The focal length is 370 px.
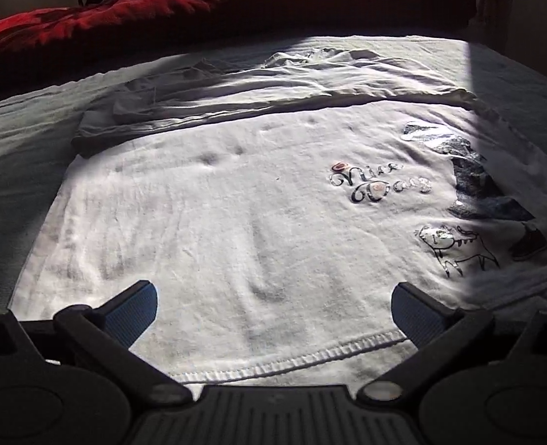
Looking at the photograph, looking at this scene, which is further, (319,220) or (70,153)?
(70,153)

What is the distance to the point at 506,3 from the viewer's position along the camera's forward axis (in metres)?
1.442

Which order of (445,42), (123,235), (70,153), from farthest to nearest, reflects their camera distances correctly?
(445,42) → (70,153) → (123,235)

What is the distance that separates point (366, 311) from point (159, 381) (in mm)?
139

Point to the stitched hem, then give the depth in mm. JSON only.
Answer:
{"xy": [279, 364], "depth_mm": 167}

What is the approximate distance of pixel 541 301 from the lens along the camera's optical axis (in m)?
0.181

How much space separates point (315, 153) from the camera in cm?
30.4

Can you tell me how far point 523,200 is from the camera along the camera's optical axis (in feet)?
0.820

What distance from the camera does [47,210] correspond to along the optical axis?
26.6cm

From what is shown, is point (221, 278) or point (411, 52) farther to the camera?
point (411, 52)

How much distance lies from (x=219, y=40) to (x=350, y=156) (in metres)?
0.521

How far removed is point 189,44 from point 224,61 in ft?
0.737

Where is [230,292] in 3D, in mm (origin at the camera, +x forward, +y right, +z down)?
(201, -24, 39)

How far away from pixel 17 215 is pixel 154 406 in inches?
11.26

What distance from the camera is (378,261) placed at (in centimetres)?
21.2

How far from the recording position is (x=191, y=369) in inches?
6.51

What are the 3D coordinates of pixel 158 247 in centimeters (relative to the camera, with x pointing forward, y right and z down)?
(22.9, -7.4, 1.7)

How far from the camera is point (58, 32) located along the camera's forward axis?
0.611 metres
